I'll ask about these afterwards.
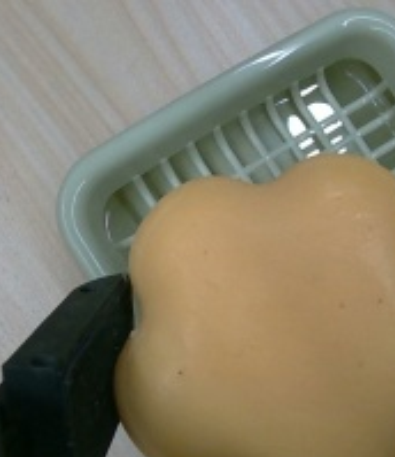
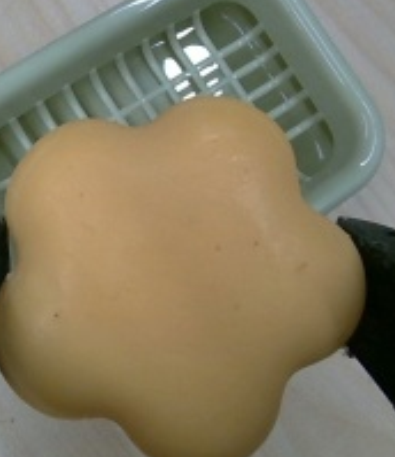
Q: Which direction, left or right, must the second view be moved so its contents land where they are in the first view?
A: Right
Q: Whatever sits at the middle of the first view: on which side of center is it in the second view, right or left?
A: Left
